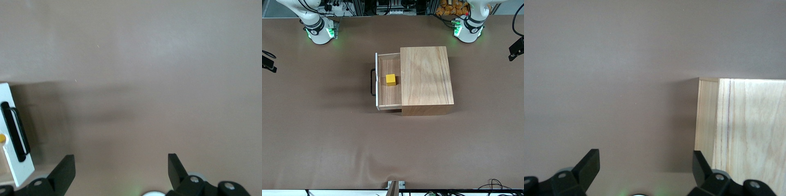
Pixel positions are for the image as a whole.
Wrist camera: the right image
Operator: What's the range from the camera to the box near <741, 130>? [m] Reply in plain English.
Robot: Relative to the camera, the box near <741, 130> sits at a depth of 0.434 m.
Operator: The box near <741, 130> on the left side of the tool? Yes or no?
Robot: no
